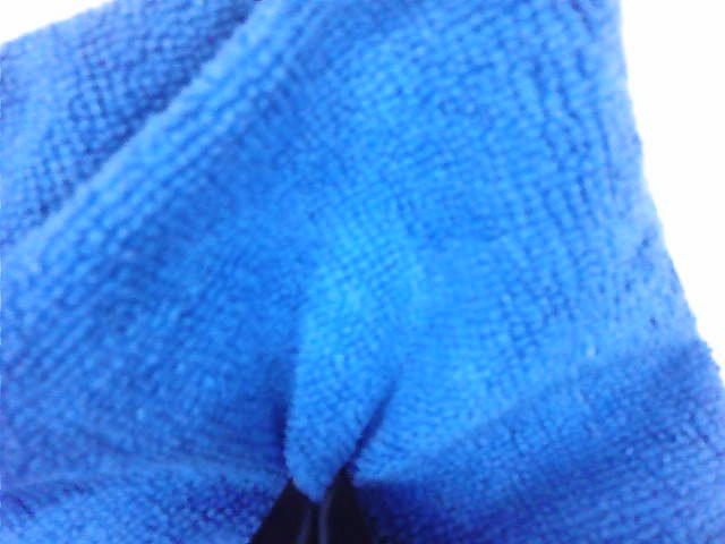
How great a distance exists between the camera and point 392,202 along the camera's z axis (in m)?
0.077

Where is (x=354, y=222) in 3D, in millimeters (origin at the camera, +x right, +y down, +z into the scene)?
(-2, -7, 78)

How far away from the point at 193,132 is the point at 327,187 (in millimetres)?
20

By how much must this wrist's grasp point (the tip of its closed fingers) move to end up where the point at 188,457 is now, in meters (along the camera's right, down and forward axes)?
(-0.021, -0.007, -0.011)

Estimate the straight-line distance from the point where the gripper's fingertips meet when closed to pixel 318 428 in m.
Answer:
0.019

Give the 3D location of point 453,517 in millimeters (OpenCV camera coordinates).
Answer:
(14, 40, 84)

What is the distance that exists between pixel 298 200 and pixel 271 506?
53 mm

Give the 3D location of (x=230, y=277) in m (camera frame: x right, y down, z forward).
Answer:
(-0.021, 0.001, 0.079)

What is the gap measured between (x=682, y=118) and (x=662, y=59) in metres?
0.010

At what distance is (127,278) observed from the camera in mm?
74

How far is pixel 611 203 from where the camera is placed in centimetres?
7.7

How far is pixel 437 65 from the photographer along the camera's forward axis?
0.072 meters

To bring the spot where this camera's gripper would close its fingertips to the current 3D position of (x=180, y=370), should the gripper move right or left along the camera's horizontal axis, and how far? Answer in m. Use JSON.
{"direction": "left", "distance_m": 0.020}

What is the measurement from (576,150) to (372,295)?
3.6cm

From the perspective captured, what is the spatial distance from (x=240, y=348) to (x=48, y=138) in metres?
0.043

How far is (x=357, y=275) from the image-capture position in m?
0.079

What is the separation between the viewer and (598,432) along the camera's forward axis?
0.084 m

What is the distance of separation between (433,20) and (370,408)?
0.058m

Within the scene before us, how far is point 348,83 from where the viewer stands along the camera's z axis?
0.072 metres

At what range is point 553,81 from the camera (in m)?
0.071

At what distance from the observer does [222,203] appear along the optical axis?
74 mm
